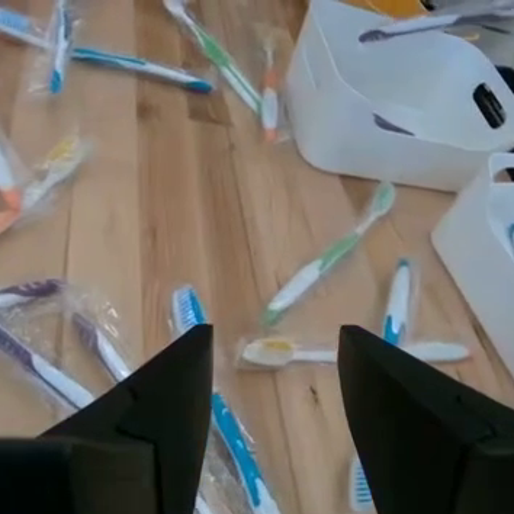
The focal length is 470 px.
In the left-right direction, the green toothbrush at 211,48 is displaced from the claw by three centimetres left.
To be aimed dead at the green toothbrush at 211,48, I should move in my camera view up.
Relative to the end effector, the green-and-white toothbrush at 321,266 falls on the right.
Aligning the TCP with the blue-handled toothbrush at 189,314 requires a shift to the left.
